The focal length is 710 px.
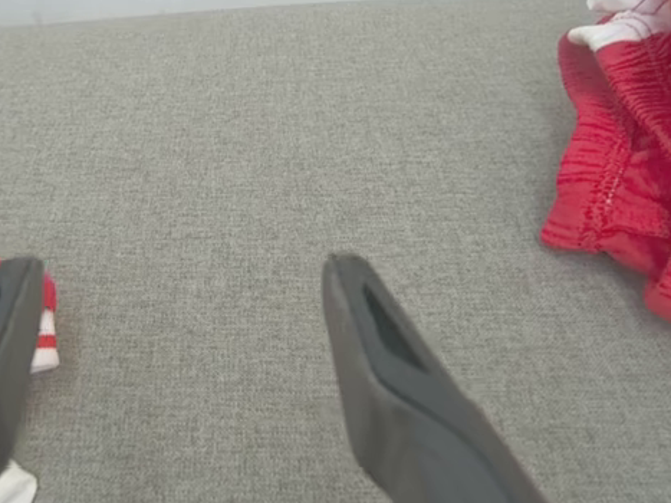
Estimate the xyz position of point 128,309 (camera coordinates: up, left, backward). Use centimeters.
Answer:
(-1.8, 6.1, -20.5)

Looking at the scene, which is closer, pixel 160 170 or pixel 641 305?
pixel 641 305

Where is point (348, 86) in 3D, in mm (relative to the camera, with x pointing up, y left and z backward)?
(69, -5, -296)

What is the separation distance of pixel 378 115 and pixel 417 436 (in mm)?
211

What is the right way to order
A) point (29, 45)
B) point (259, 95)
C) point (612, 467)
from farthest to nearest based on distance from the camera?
point (29, 45), point (259, 95), point (612, 467)

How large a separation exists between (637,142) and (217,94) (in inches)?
6.13

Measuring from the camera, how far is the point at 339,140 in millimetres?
266

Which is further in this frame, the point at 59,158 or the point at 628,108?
the point at 59,158

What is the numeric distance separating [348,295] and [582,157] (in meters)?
0.15

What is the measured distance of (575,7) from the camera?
0.36m

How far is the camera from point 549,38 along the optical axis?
13.25 inches

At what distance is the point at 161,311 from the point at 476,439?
0.14 meters

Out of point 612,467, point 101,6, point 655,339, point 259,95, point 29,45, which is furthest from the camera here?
point 101,6

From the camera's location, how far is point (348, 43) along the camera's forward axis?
1.075 feet

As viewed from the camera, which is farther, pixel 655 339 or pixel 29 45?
pixel 29 45

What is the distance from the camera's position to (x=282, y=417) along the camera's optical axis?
186mm

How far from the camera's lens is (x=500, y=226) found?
9.32 inches

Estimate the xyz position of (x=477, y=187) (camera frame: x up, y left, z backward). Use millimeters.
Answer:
(22, -47, -250)

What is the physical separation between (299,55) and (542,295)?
16.2 centimetres

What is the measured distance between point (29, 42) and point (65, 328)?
0.683 feet

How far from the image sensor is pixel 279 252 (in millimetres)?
224

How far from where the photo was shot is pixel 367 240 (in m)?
0.23

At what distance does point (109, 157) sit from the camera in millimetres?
254
